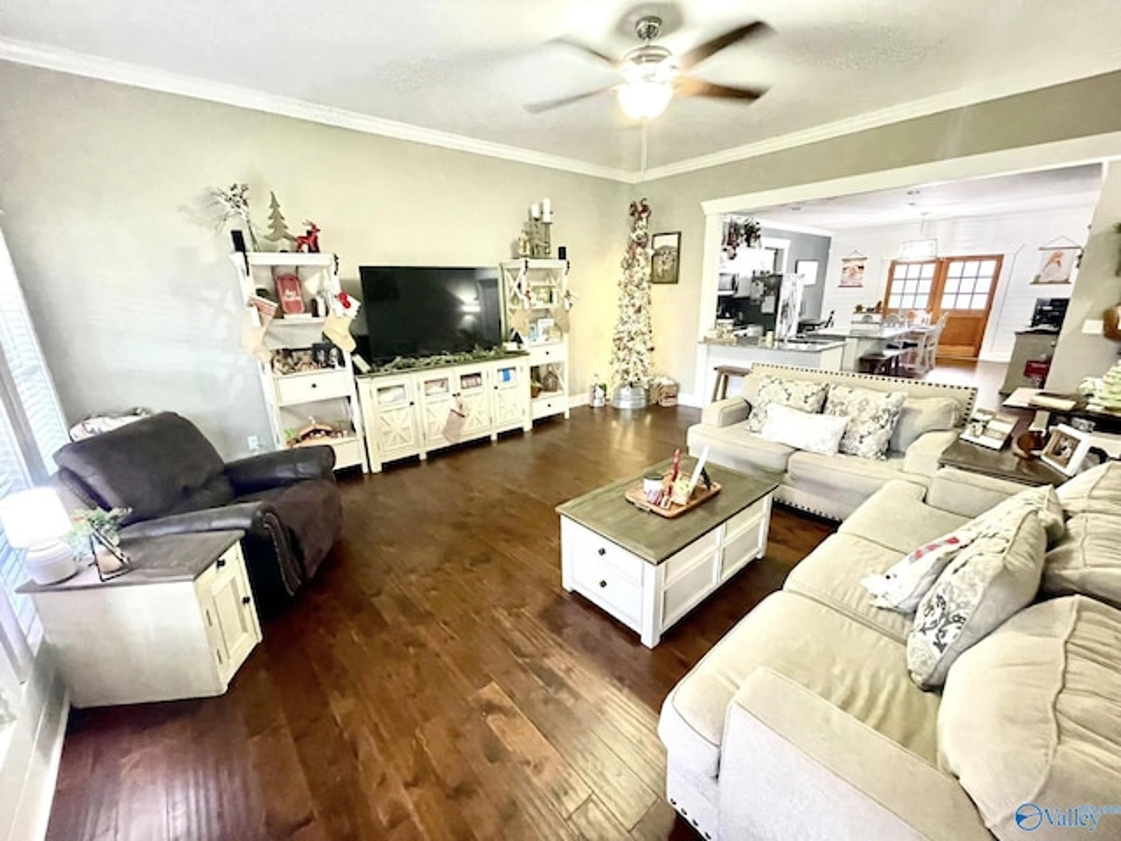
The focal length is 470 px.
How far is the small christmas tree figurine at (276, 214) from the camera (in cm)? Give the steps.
Edges: (269, 191), (291, 241)
Physical span ~ 38.8 cm
Span in the image = sqrt((291 - 269)**2 + (241 - 191)**2) = 55 px
Distance from the camera = focal length * physical span / span in the image = 470 * 38.8 / 55 = 331.6 cm
